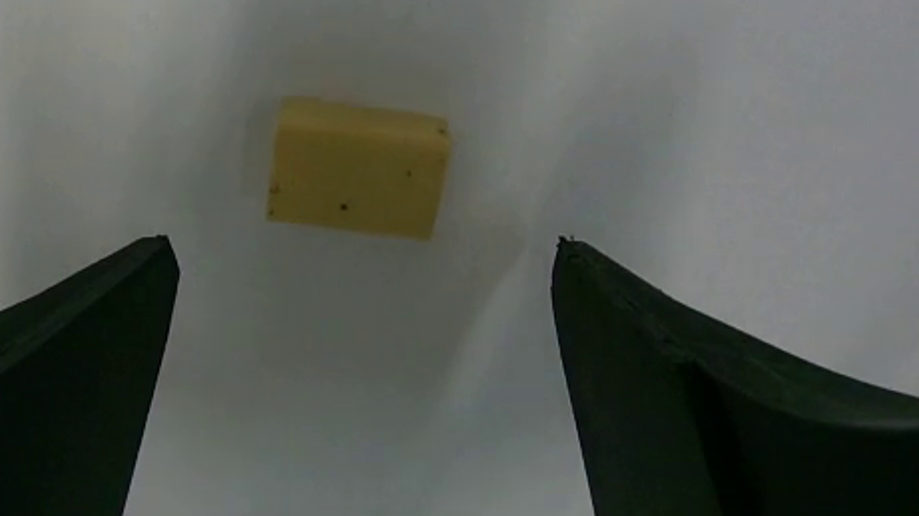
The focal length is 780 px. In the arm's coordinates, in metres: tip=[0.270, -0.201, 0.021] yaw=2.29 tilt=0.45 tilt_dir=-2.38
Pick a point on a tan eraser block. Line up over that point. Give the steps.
Tan eraser block: pixel (359, 168)
Where the gripper would land: (357, 250)
Error right in the image ≈ 0.001 m
Error up in the image ≈ 0.018 m
Image right, in the arm's axes = (cos(yaw), sin(yaw)) = (cos(2.29), sin(2.29)) = (-0.659, 0.752)
Image up, in the arm's axes = (-sin(yaw), cos(yaw)) = (-0.752, -0.659)
Move = error right * image right + error up * image up = 0.001 * (-0.659, 0.752) + 0.018 * (-0.752, -0.659) = (-0.014, -0.011) m
Target = tip + move = (0.270, -0.201) + (-0.014, -0.011) = (0.256, -0.212) m
Length of the move = sqrt((-0.014)^2 + (-0.011)^2) = 0.018 m
Lined up already (within 0.02 m)? 0.018 < 0.02, so yes
